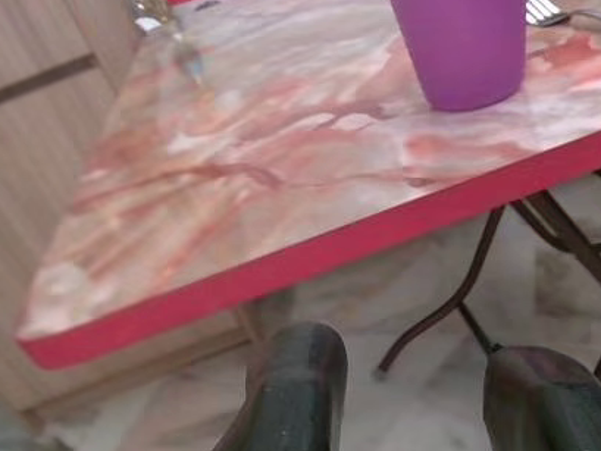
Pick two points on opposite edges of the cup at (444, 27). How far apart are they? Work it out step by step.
Actual span ≈ 6.3 cm
Endpoints: (400, 27), (525, 27)
Apparent span = 525 - 400 = 125 px
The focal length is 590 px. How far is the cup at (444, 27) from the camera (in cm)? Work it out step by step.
Depth = focal length · actual span / apparent span = 590 · 6.3 / 125 = 29.7 cm
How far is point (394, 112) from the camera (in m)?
0.347
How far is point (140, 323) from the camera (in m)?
0.269
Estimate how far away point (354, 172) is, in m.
0.298
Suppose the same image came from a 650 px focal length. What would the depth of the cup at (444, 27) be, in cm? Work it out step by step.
Depth = focal length · actual span / apparent span = 650 · 6.3 / 125 = 32.8 cm
